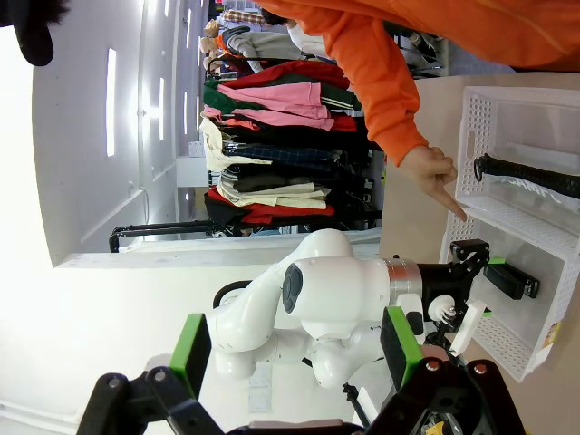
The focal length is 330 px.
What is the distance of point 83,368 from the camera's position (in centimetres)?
199.7

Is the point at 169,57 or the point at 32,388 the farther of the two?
the point at 169,57

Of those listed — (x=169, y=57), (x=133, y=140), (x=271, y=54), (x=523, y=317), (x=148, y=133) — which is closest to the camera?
(x=523, y=317)

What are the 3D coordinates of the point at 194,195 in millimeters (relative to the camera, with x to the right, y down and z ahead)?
(-1950, -539, 6449)

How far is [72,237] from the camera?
2135mm

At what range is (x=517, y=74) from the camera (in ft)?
1.429

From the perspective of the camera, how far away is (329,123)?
1.827 metres

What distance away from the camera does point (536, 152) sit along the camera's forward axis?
0.424 metres

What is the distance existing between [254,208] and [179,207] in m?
4.747

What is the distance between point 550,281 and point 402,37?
6.560 ft

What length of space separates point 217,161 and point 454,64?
1.615 m

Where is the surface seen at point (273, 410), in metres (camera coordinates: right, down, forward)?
(-0.140, 1.472, 2.279)

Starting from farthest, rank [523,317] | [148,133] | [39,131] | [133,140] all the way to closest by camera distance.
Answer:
[148,133], [133,140], [39,131], [523,317]

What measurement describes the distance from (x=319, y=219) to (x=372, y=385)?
1357 mm

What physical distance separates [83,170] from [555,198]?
2922 mm

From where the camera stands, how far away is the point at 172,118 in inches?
241.47

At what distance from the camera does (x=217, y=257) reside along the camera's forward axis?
81.42 inches

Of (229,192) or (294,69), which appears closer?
(294,69)

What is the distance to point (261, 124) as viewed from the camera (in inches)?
71.45

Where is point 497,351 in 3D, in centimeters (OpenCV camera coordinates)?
(34.8, 21.9, 45.1)

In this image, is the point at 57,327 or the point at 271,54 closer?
the point at 57,327

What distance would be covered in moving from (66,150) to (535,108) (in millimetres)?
2647

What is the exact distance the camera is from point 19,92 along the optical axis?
4.659ft
